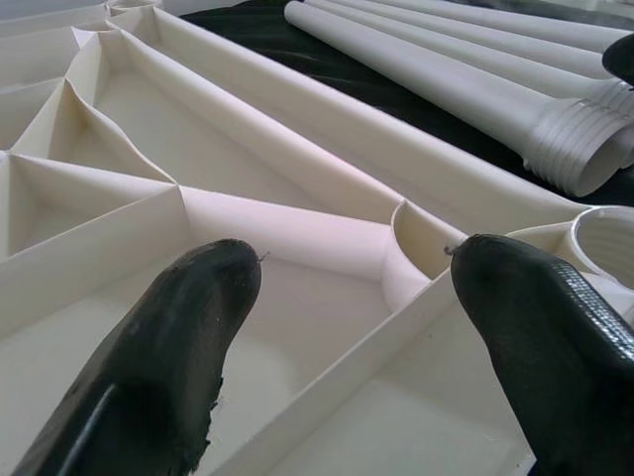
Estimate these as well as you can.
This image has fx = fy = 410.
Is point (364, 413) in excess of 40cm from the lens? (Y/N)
N

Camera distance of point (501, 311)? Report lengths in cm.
Looks like 8.0cm.

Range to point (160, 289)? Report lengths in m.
Looks like 0.069m.

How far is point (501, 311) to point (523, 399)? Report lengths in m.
I'd say 0.016m.

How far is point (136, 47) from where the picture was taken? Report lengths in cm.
Its depth is about 35.6cm.

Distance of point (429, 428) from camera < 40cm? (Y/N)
Y

